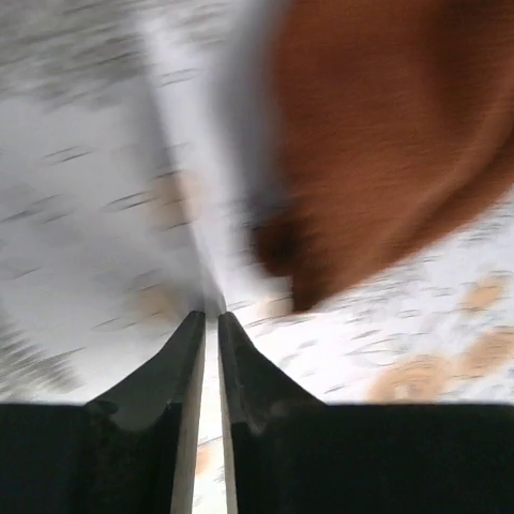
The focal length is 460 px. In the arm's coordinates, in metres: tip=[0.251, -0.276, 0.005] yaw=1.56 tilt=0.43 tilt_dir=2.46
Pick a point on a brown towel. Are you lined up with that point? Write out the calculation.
Brown towel: pixel (438, 93)
Spot straight below the gripper: (207, 315)
Gap right in the picture ≈ 0.067 m
Gap up in the picture ≈ 0.068 m
Picture right, in the arm's axes = (cos(yaw), sin(yaw)) = (cos(1.56), sin(1.56)) = (0.011, 1.000)
Picture up, in the arm's axes = (-sin(yaw), cos(yaw)) = (-1.000, 0.011)
Move = gap right * picture right + gap up * picture up = 0.067 * (0.011, 1.000) + 0.068 * (-1.000, 0.011) = (-0.067, 0.068) m
New position = tip + move = (0.251, -0.276) + (-0.067, 0.068) = (0.184, -0.208) m
Length of the move = sqrt((-0.067)^2 + 0.068^2) = 0.095 m
Lined up (within 0.02 m)? 0.095 >= 0.02, so no
